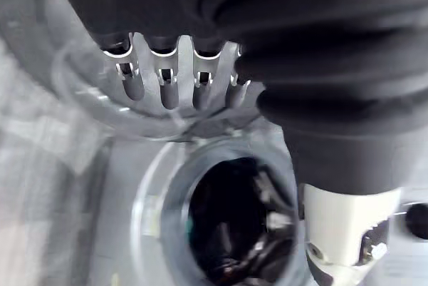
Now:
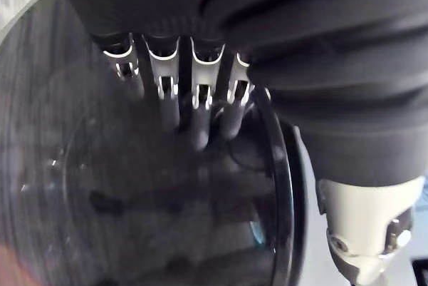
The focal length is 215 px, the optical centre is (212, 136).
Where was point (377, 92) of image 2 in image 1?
on the gripper
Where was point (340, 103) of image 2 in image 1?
on the gripper
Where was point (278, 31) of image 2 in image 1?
on the gripper
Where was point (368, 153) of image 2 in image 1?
on the gripper
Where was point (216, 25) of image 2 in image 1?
on the gripper
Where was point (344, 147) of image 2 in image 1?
on the gripper
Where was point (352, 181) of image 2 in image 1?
on the gripper
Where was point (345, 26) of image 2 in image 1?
on the gripper
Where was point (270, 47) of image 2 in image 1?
on the gripper
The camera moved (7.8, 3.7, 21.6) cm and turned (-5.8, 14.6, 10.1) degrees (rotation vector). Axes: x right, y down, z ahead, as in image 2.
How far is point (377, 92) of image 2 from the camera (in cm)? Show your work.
In image 1: it moves with the camera, so can't triangulate
Estimated depth ≈ 5.5 cm
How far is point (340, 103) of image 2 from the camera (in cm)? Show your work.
In image 1: it moves with the camera, so can't triangulate
Estimated depth ≈ 6.0 cm
